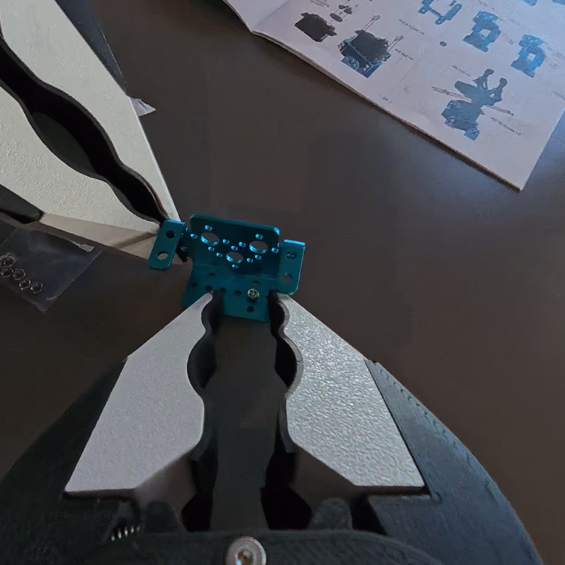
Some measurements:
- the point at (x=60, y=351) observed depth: 5.4 inches
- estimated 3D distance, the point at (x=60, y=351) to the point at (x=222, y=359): 2.8 inches
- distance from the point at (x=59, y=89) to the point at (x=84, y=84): 0.4 inches
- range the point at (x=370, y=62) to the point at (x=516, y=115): 4.3 inches
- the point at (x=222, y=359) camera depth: 5.9 inches
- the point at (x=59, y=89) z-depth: 4.3 inches
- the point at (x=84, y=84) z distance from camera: 4.6 inches
